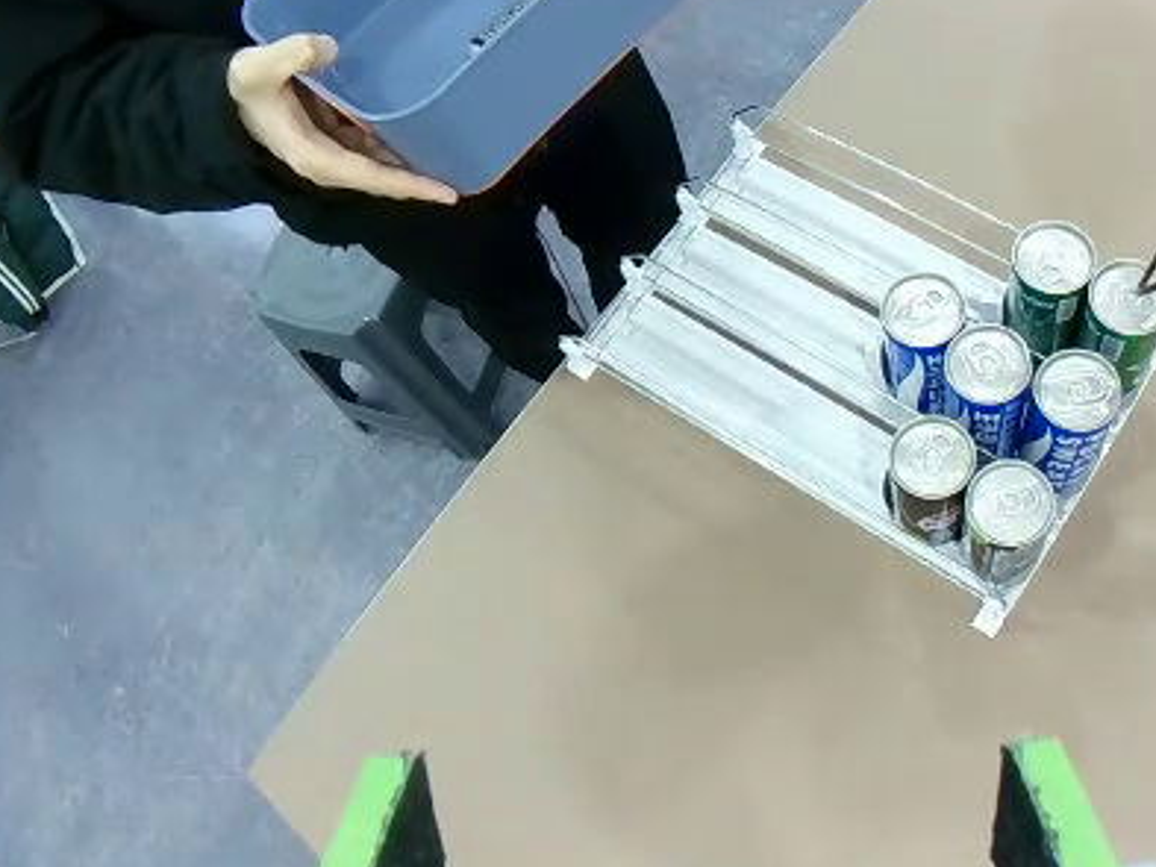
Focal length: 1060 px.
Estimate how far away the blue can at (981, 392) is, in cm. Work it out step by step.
Physical size ≈ 4.9 cm
Edge pixels: (945, 392), (1028, 392)
Size in the image = 1028 − 945 = 83 px
Depth = focal length × physical size / size in the image = 1060 × 4.9 / 83 = 62.6 cm
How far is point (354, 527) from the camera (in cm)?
182.2
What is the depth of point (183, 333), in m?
2.043
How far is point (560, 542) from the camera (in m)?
0.773
